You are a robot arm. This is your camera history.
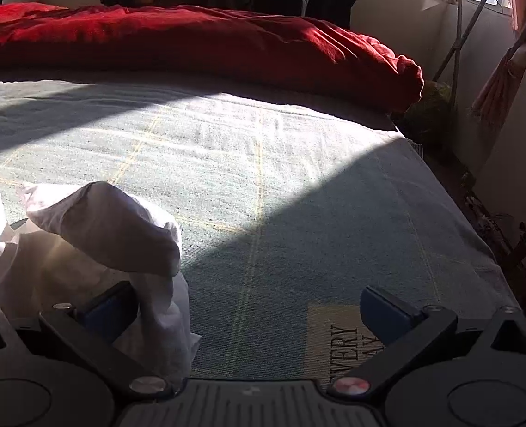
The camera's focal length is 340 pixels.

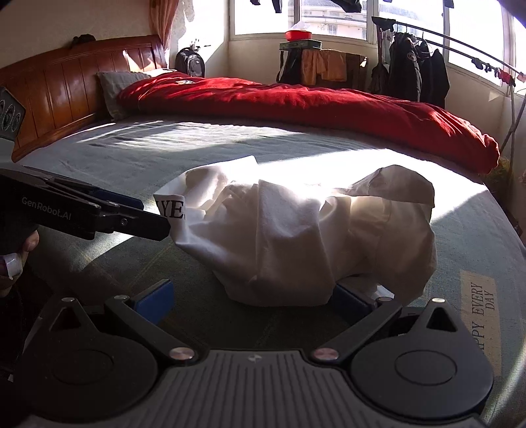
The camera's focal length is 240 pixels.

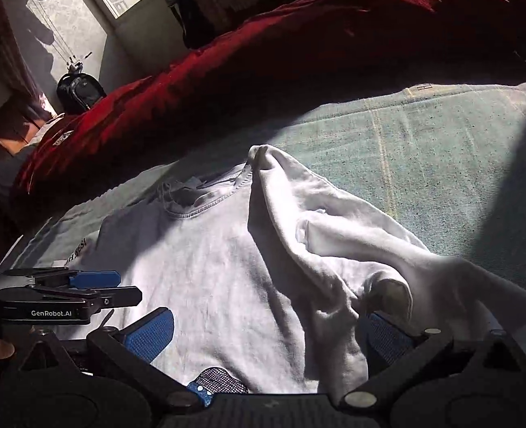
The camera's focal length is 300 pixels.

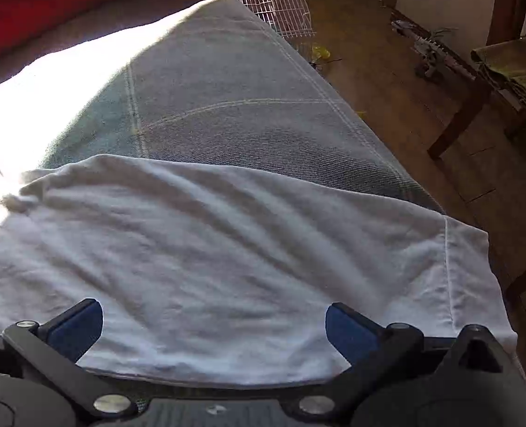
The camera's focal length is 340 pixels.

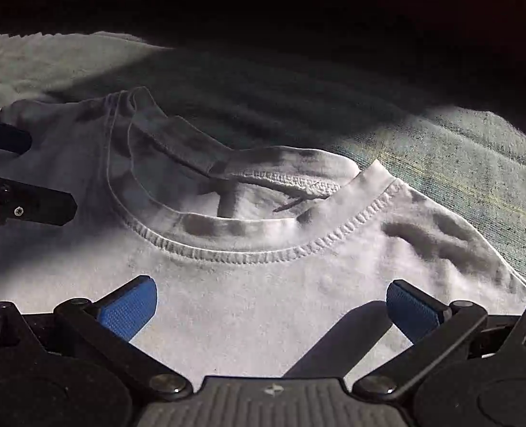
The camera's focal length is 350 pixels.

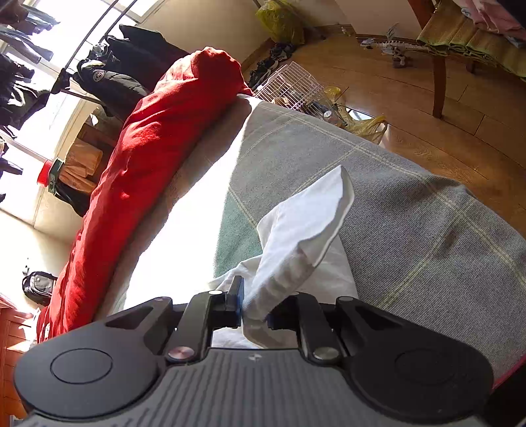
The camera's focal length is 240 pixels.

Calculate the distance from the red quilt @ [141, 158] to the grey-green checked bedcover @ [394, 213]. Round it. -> 0.50 m
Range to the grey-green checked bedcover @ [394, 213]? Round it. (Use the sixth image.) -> 0.20 m
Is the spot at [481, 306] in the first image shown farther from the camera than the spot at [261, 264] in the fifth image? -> Yes
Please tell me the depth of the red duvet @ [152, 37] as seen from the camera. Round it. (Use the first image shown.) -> 0.64 m
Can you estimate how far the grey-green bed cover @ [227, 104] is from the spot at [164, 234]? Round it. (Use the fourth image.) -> 0.12 m
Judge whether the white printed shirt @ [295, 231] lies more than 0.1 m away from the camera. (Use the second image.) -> Yes
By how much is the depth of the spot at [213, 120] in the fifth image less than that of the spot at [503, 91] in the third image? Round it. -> 0.06 m
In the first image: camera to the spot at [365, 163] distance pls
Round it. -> 0.50 m
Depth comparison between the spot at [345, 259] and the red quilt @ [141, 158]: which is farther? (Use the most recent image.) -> The red quilt @ [141, 158]
